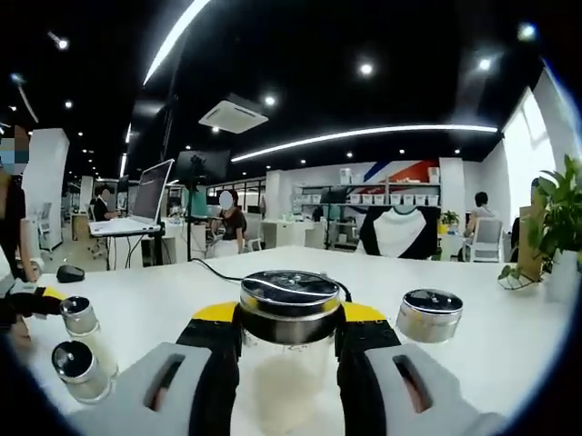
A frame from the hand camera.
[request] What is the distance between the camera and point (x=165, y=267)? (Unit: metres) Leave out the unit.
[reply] 0.495
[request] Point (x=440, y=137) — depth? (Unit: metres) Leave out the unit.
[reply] 3.164
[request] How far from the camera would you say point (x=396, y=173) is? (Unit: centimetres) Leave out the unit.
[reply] 435.5
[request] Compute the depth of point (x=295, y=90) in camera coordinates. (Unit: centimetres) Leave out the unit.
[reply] 259.6
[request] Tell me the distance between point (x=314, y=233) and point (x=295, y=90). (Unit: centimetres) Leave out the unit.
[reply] 278.3
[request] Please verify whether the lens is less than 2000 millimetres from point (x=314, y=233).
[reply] no
